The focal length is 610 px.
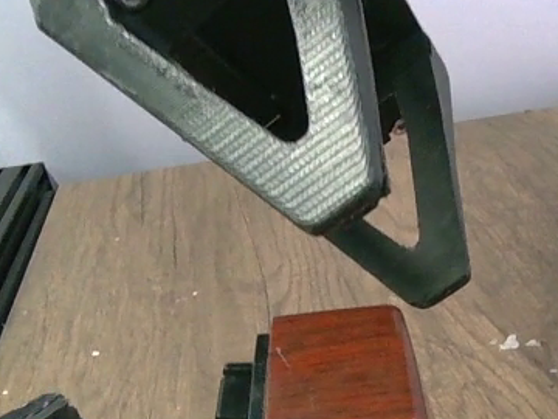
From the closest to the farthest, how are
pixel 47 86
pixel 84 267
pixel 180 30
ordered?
pixel 180 30, pixel 84 267, pixel 47 86

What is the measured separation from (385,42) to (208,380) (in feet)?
0.884

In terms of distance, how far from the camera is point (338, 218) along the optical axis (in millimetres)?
98

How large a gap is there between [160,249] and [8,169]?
27.9 cm

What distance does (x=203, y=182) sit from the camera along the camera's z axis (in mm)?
617

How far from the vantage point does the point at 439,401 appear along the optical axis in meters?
0.333

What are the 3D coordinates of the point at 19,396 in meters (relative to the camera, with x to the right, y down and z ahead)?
(-0.157, 0.114, 0.389)

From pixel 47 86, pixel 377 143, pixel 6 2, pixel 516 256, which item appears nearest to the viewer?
pixel 377 143

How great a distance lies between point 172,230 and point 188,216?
2.5 centimetres

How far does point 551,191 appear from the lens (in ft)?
1.691

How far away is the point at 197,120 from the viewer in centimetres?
11.3

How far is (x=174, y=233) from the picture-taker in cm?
53.8

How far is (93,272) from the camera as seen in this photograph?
0.501m

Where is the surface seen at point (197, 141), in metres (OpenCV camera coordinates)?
(-0.014, -0.012, 0.113)

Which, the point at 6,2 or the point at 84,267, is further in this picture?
the point at 6,2

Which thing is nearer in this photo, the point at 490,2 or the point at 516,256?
the point at 516,256

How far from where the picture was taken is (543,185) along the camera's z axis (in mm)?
525

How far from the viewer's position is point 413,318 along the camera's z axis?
15.63 inches

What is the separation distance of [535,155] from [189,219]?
1.119 feet

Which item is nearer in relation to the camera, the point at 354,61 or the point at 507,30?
the point at 354,61

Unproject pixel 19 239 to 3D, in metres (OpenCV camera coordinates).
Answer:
(-0.239, 0.028, 0.594)

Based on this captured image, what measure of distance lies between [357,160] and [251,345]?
1.039 feet

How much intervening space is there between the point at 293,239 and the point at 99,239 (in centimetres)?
17.1
